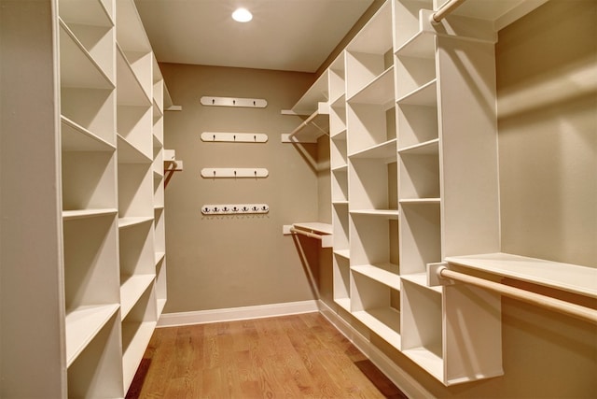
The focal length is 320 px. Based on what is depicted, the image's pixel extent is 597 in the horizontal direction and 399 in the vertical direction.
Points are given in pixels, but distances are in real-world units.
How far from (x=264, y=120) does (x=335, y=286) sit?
1.93 m

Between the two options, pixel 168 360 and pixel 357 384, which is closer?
pixel 357 384

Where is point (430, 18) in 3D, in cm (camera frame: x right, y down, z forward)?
(54, -74, 132)

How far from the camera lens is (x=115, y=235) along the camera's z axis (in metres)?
1.43

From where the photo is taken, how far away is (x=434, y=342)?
1.67 m

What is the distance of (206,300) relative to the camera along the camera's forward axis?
131 inches

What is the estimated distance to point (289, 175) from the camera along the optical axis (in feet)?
11.6

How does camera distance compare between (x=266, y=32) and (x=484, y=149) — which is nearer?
(x=484, y=149)

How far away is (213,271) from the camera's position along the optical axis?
11.0ft

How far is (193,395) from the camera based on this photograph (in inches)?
79.7

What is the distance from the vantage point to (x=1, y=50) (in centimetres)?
90

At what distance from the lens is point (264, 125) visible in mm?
3486

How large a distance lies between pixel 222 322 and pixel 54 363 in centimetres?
250

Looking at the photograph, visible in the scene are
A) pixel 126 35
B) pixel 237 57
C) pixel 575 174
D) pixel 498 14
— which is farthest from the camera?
pixel 237 57

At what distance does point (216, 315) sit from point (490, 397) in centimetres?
253

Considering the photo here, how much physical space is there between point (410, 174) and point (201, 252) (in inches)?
93.6

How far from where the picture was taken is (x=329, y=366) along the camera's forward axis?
233 cm

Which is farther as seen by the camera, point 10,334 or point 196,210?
point 196,210

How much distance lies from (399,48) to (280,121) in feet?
6.80

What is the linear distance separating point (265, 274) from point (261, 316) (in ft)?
1.42

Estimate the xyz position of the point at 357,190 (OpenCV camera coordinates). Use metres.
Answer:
(0.40, -0.06, 2.19)

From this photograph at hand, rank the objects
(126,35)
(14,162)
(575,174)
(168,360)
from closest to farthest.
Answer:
1. (14,162)
2. (575,174)
3. (126,35)
4. (168,360)

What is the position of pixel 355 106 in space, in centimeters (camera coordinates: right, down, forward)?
(39, -63, 218)
